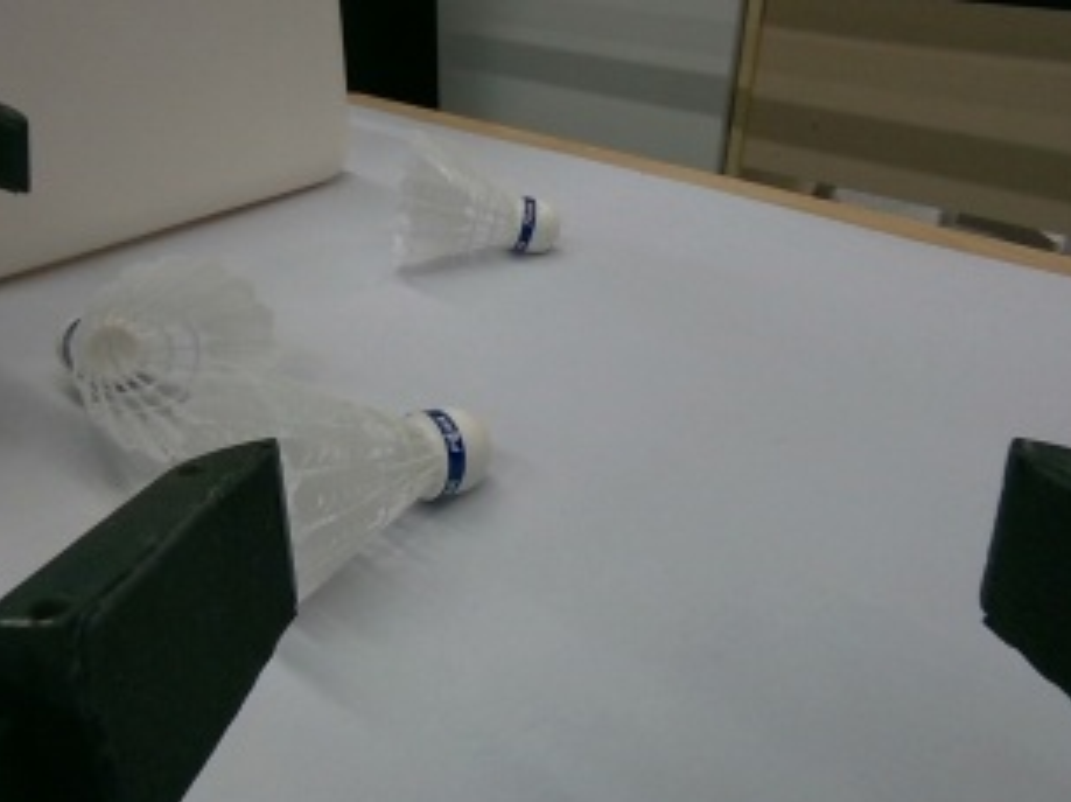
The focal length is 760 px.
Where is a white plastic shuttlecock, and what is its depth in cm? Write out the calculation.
Position in the image: (460, 218)
Endpoints: (400, 201), (540, 201)
Size in pixels = 540 - 400 = 140 px
Real size: about 6.7 cm
Depth = focal length * real size / size in pixels = 760 * 6.7 / 140 = 36.4 cm
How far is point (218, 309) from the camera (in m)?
0.265
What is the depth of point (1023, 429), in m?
0.270
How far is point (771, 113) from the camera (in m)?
1.464
